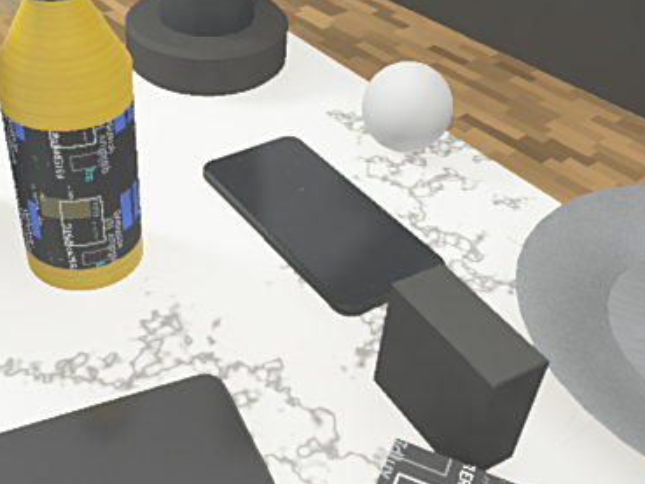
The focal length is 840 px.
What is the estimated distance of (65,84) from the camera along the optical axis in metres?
0.352

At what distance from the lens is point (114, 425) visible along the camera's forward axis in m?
0.354

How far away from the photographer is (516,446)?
0.367 metres

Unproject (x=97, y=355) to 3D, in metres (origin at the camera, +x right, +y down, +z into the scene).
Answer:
(-0.108, 0.054, 0.393)

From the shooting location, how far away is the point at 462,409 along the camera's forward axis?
34.2cm

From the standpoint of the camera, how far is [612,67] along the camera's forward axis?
2.672ft

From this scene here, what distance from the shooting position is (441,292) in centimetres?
35.6

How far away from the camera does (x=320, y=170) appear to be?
512 millimetres

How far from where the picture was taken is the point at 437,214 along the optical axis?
0.502 metres

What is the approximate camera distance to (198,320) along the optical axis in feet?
1.369
